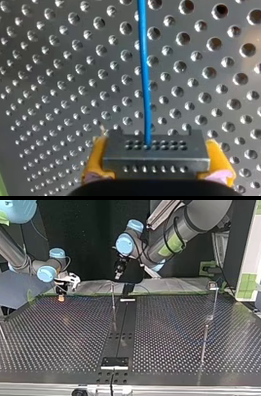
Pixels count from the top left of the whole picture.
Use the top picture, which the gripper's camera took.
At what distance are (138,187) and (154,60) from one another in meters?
0.135

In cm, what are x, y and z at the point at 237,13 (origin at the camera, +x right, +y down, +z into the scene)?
(6.2, -4.9, 16.6)

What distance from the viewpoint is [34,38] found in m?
0.241

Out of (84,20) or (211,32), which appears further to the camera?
(84,20)

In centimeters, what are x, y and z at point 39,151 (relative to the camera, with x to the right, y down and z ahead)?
(-9.7, 5.8, 32.2)

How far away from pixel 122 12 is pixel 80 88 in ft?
0.265

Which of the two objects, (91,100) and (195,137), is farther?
(91,100)

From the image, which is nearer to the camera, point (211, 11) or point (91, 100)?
point (211, 11)

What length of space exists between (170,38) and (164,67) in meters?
0.022

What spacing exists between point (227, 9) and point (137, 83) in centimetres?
8.3

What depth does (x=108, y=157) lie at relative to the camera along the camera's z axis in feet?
0.366

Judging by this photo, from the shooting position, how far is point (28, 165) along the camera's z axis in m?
0.347

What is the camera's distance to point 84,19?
0.210 meters

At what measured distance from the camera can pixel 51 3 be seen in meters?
0.215

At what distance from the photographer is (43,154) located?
0.323 metres

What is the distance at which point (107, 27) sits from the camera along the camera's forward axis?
0.206m

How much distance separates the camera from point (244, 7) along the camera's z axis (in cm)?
16.3
